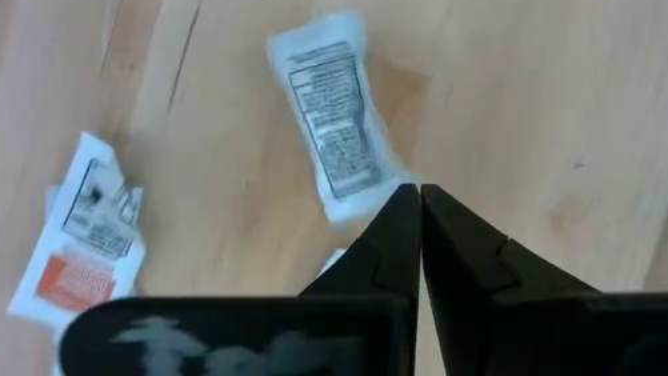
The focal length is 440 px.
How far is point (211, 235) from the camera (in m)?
0.142
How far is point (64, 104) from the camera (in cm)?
13.7
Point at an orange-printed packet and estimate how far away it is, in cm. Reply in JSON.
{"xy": [86, 262], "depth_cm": 13.4}
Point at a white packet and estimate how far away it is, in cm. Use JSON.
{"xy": [316, 54], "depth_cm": 13.6}
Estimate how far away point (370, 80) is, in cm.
13.8
